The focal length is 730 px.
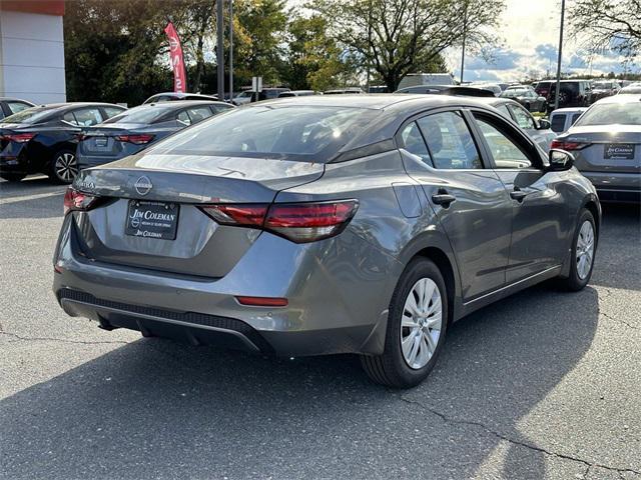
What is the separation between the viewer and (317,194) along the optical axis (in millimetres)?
3420

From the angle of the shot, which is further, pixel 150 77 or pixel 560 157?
pixel 150 77

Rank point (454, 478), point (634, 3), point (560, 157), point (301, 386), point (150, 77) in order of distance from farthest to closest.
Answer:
point (150, 77), point (634, 3), point (560, 157), point (301, 386), point (454, 478)

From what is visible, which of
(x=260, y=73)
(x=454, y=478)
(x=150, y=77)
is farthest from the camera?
(x=260, y=73)

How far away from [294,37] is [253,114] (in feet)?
175

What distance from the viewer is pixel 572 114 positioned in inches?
590

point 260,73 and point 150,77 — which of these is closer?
point 150,77

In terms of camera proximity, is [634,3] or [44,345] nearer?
[44,345]

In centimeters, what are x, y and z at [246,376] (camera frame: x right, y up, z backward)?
(-42, -79, -418)

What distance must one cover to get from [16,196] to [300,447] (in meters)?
9.99

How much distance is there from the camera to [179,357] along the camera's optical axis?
448 centimetres

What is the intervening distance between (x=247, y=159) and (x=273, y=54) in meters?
52.8

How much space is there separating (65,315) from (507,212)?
3.20 metres

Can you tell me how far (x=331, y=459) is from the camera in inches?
127

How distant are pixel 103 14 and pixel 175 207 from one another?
37.8 meters

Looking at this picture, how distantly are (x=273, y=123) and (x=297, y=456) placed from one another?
6.59 feet

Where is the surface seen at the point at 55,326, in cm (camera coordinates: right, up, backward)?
(-184, -60, -505)

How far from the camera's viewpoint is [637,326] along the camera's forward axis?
5270 millimetres

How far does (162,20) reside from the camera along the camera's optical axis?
35.3 metres

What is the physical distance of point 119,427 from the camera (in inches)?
139

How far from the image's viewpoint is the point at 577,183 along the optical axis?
5.92 metres

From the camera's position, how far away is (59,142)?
514 inches

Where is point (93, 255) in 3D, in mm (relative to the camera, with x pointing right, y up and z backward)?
(-1188, -81, -3814)
